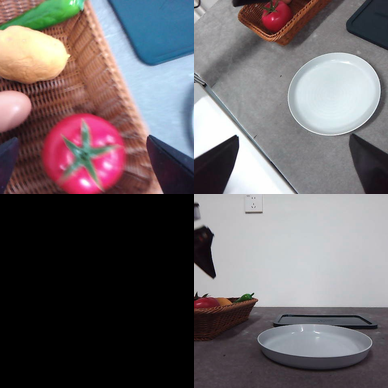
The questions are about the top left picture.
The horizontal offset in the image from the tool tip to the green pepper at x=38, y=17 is 60 millimetres to the left.
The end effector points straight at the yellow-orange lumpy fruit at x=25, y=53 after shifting 65 millimetres to the left and 45 millimetres up.
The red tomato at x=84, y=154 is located 46 millimetres from the end effector's fingertips.
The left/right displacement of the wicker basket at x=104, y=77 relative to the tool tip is 24 millimetres to the right.
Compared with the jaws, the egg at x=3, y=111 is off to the left.
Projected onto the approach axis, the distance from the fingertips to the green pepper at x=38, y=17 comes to 155 millimetres.
